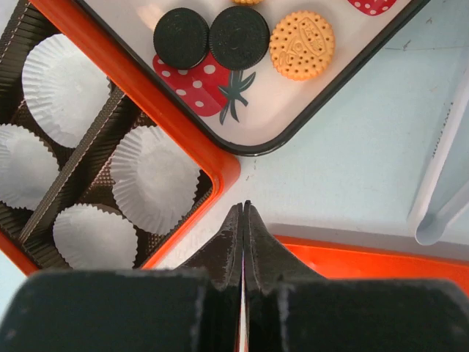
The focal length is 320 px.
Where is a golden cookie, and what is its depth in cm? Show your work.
Position in the image: (303, 37)
Endpoints: (270, 45), (334, 45)
Size in the image = 334 - 270 = 64 px
True size ≈ 4.6 cm
Depth = focal length × true size / size in the image = 320 × 4.6 / 64 = 23.0 cm
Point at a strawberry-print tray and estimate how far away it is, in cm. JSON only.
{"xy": [249, 106], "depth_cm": 26.0}
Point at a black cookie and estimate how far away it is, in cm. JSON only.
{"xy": [182, 28], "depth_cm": 24.7}
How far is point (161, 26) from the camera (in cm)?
25.1
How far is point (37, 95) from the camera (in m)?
0.30
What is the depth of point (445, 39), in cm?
21.8
